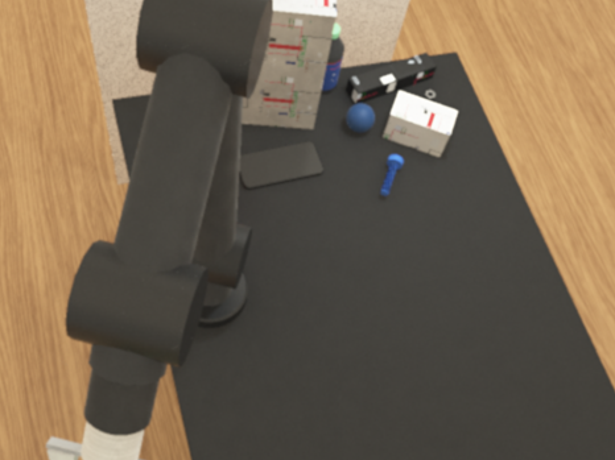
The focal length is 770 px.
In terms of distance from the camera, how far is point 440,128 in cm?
149.3

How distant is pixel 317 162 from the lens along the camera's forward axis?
1501mm

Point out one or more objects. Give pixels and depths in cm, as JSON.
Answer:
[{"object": "phone", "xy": [280, 165], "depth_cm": 148.7}, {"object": "box", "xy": [420, 124], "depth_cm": 149.3}, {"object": "ball", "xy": [360, 117], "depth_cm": 151.5}]

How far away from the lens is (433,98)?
1.619 meters

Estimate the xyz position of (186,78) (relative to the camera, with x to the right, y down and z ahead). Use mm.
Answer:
(-112, -141, 725)

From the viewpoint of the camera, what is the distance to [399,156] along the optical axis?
150.6 centimetres

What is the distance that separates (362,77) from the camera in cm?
158.2

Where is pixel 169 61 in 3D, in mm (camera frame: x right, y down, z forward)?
(-129, -158, 732)

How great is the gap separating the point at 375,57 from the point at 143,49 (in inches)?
55.75

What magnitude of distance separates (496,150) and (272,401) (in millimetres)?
708

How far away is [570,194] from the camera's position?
243.5 cm

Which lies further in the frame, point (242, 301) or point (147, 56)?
point (242, 301)

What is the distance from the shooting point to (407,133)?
152.7cm

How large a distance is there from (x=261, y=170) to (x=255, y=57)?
2.406 feet

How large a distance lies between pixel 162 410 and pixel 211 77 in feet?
4.520

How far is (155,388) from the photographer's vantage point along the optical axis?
2.523ft
